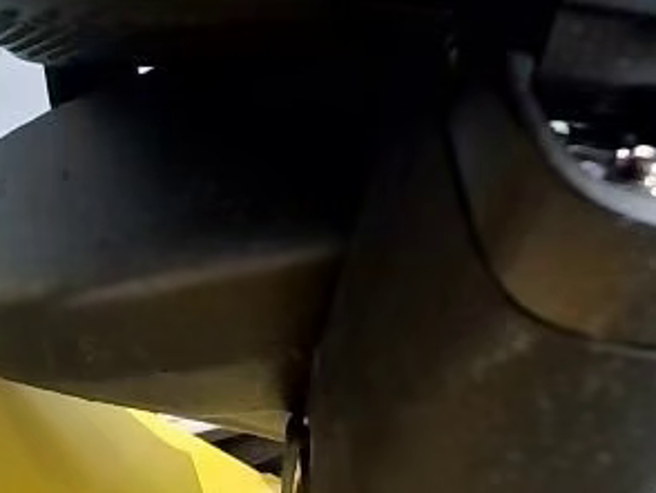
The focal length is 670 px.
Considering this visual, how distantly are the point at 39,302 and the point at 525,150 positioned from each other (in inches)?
2.61

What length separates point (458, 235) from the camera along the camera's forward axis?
0.206 ft

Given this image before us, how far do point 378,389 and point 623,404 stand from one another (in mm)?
23

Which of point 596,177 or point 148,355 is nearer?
point 596,177

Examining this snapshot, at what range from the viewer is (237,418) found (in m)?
0.101

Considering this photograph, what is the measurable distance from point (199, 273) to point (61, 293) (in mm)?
22

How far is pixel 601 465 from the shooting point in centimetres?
7.1

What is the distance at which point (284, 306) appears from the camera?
0.264 ft

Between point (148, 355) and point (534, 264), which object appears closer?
point (534, 264)

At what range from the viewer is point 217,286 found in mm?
80

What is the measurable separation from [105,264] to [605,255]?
0.058m

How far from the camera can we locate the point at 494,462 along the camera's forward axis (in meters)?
0.072

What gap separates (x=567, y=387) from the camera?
0.215 ft

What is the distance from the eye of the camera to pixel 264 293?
0.261 feet

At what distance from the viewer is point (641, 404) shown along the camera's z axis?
2.59 inches

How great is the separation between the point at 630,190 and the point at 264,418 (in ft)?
0.204

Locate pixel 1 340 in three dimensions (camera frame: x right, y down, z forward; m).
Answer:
(-0.048, 0.014, 0.095)

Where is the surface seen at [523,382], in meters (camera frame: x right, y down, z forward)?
(0.018, 0.012, 0.066)

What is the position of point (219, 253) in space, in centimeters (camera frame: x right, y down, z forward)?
(-1.3, 0.1, 7.9)
